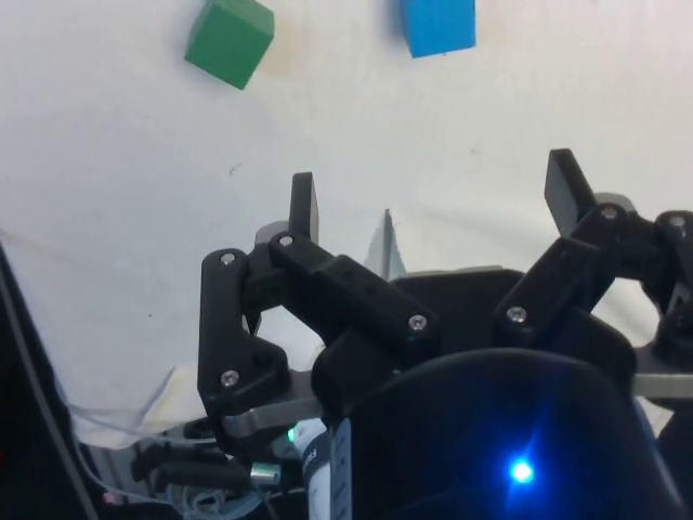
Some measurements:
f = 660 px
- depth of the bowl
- no bowl visible
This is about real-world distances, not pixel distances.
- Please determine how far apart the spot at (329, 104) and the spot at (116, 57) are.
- ~17.9 centimeters
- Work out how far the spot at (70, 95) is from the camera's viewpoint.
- ~55.8 centimeters
